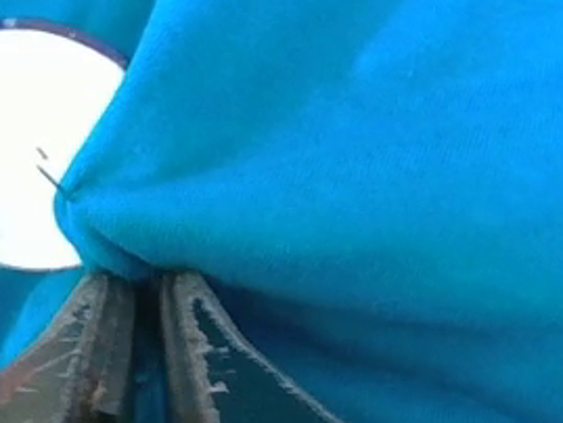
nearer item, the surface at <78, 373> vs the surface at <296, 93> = surface at <78, 373>
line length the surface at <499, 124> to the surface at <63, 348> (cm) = 7.3
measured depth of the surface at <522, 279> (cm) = 13.5
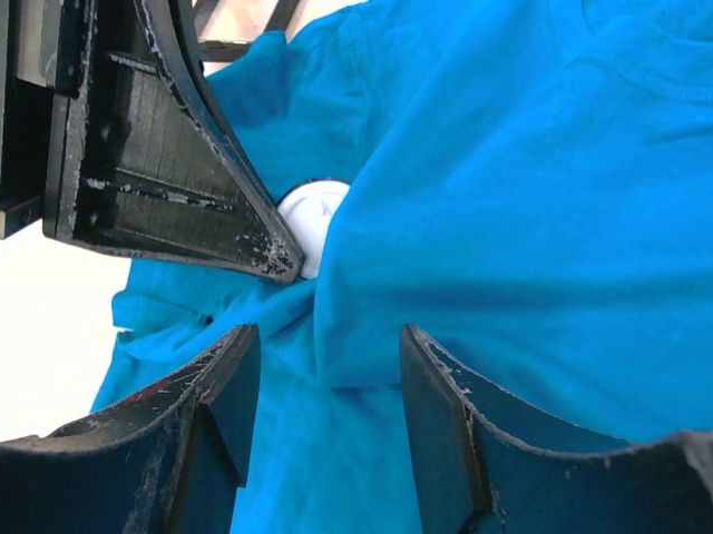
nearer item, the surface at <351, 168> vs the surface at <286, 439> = surface at <286, 439>
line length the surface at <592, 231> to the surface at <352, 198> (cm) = 9.7
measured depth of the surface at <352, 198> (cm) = 19.0
